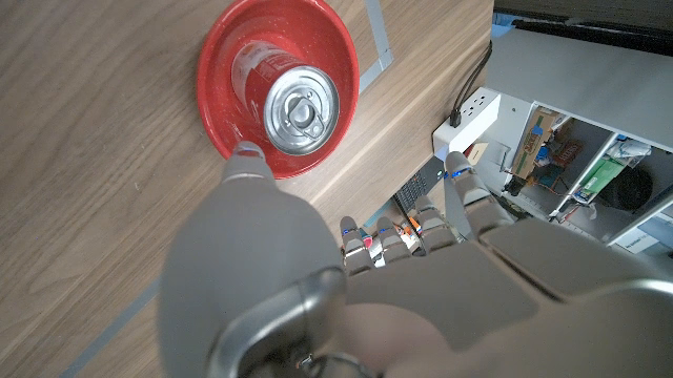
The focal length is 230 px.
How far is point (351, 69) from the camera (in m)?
0.244
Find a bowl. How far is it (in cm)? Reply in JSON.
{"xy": [334, 50], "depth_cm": 24.2}
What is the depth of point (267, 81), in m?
0.170
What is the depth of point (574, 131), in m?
1.549
